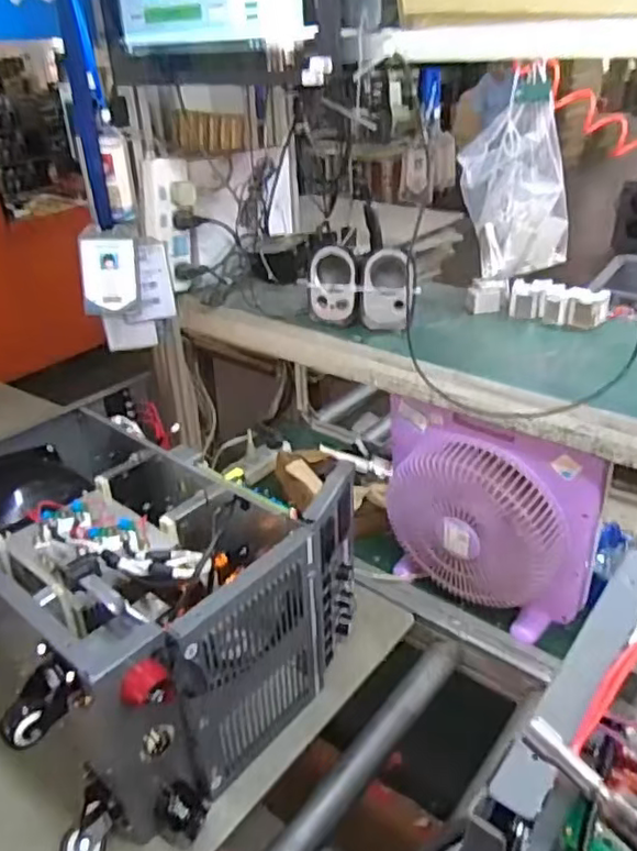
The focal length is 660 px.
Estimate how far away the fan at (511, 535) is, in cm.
95.3
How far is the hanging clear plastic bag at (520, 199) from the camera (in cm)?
103.7
